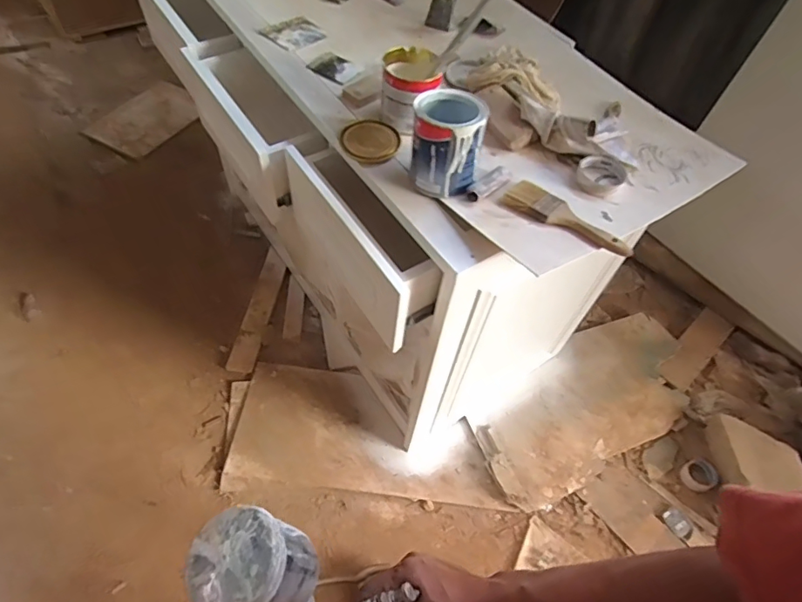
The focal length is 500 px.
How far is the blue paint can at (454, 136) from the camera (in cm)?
78.5
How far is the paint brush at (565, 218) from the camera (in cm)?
76.9
